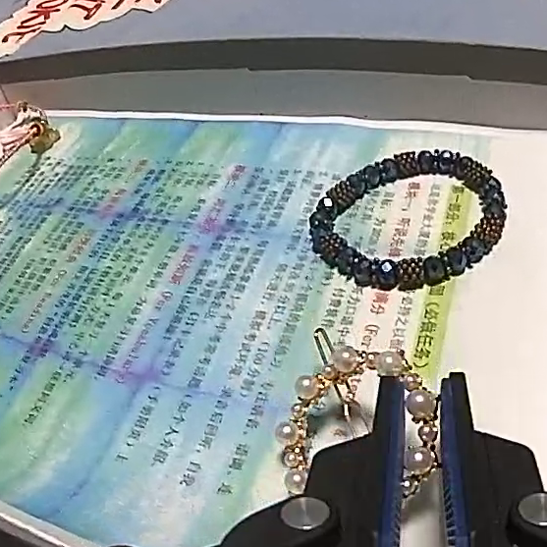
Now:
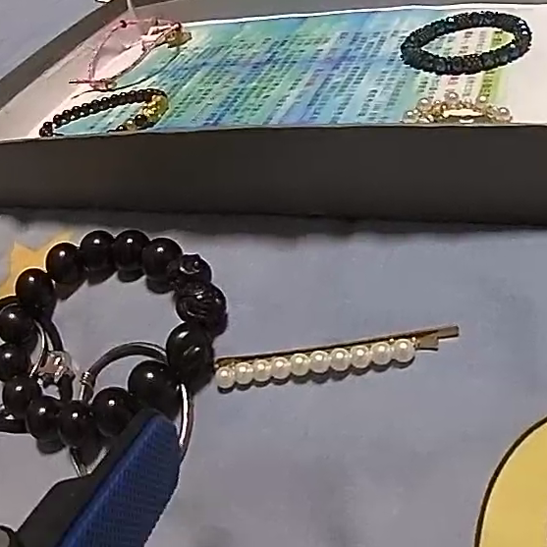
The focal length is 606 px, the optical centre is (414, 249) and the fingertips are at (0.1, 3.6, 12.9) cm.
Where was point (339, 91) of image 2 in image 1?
[212, 305]
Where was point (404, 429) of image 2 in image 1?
out of view
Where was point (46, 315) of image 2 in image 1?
out of view
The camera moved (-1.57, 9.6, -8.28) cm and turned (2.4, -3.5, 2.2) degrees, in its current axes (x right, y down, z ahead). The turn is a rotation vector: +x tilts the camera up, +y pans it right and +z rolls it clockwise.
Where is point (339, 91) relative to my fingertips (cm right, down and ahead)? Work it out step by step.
Match in image 1: (212, 305)
Lens distortion: small
Without the rotation = (212, 305) rotated by (-2.4, 3.5, -2.2) degrees = (254, 336)
Parallax in y = 336 - 91 = 245 px
Pixels from centre = 336 - 249 = 87 px
Depth = (focal length · move down - pixels from centre · move ahead) / parallax = (606 · 9.6 - 87 · (-8.28)) / 245 = (5817.6 - (-720.36)) / 245 = 6537.96 / 245 = 26.7 cm
Right of the camera ≈ -3.4 cm
Down from the camera ≈ -7.2 cm
Offset = (right, down, depth) - fingertips = (-3.4, -7.2, 26.7) - (0.1, 3.6, 12.9) = (-3.5, -10.8, 13.8) cm
Would the fingertips close on that exact spot? no
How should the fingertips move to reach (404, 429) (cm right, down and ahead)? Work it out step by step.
Match in image 1: out of view, so can't triangulate
Depth ≈ 14.4 cm
Right of the camera = (x - centre x) · depth / focal length = (404 - 414) · 14.4 / 606 = -0.2 cm
Down from the camera = (y - centre y) · depth / focal length = (429 - 249) · 14.4 / 606 = 4.3 cm
Offset = (right, down, depth) - fingertips = (-0.2, 4.3, 14.4) - (0.1, 3.6, 12.9) = (-0.3, 0.7, 1.5) cm
Would the fingertips close on that exact spot? maybe
